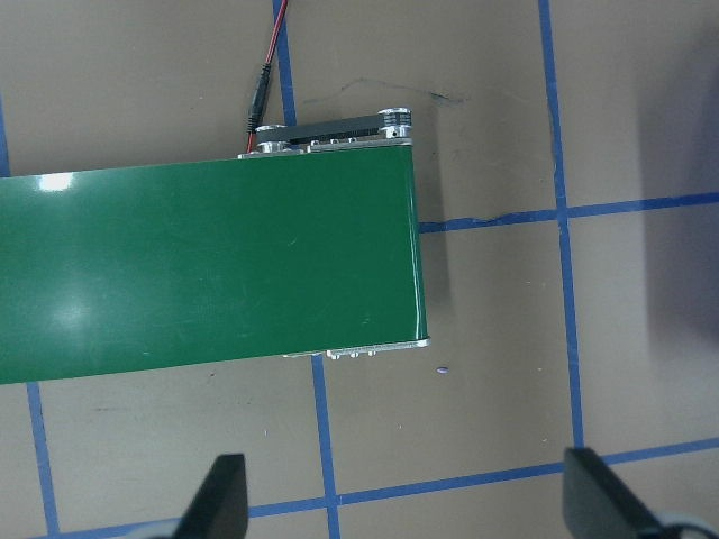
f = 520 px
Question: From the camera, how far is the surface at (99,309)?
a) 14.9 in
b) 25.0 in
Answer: a

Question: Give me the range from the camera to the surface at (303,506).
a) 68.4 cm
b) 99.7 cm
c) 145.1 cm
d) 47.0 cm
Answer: d

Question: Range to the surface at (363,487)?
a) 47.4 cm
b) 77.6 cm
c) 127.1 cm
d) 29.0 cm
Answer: a

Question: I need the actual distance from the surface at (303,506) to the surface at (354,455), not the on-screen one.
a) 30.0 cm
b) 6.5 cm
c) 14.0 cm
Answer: b

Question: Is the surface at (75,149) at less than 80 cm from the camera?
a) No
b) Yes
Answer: b

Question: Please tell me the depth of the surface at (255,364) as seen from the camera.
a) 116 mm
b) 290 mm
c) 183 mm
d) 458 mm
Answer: d

